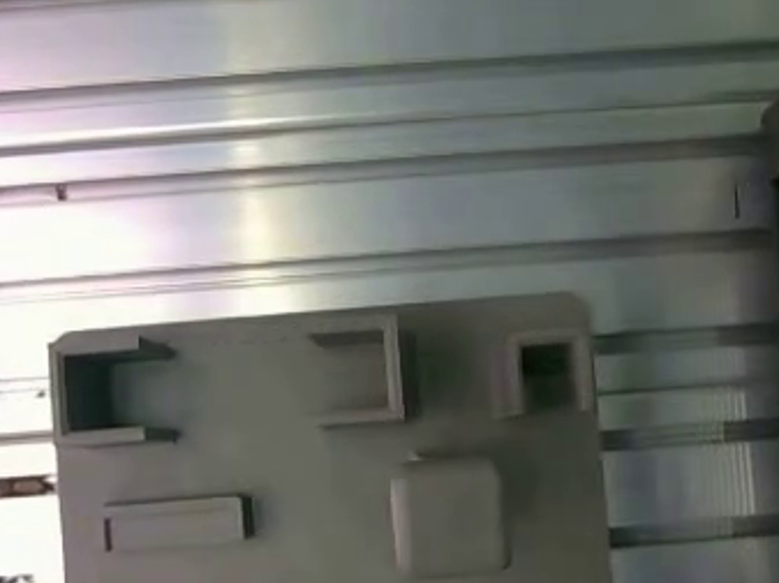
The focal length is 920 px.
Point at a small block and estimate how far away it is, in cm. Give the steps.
Pixel: (186, 524)
Edge pixels: (105, 531), (246, 517)
Apparent span = √((246 − 105)² + (531 − 517)²) = 142 px
Real span ≈ 5.5 cm
Depth = focal length × real span ÷ apparent span = 920 × 5.5 ÷ 142 = 35.6 cm
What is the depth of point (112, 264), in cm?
37.5
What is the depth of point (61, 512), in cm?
36.3
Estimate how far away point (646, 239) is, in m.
0.38
